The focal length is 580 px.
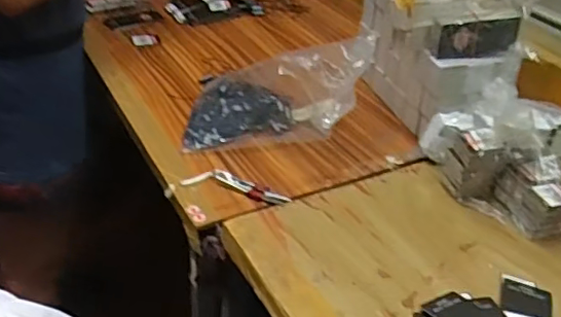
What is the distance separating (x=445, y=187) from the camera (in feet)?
2.40

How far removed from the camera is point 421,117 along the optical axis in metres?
0.83

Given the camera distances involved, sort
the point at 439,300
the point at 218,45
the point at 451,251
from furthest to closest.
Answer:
the point at 218,45 → the point at 451,251 → the point at 439,300

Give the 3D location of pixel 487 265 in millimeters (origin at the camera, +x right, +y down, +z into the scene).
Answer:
(226, 116, 631)

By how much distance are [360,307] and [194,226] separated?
216 mm

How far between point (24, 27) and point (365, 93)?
53.4 cm

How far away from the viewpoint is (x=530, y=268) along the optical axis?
63.4 centimetres

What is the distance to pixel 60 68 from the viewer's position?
0.95 m

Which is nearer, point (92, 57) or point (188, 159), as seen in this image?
point (188, 159)

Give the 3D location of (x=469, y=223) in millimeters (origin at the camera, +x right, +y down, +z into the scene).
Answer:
(225, 78, 687)

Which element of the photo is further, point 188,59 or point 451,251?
point 188,59

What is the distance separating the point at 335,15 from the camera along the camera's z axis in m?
1.21

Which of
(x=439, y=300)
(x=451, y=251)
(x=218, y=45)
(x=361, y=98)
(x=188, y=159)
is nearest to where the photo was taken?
(x=439, y=300)

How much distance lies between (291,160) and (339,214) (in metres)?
0.14

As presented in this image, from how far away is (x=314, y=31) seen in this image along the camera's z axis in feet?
3.76

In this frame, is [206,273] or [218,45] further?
[218,45]

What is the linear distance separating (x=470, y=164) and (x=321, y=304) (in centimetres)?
26.1

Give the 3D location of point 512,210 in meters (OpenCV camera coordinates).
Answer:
(0.283, 0.063, 0.703)

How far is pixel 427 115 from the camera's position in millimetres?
813

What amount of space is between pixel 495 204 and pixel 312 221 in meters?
0.24

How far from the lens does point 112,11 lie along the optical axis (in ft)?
3.82

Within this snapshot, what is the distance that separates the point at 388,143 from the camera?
832 mm

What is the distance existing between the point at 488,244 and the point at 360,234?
0.15 meters
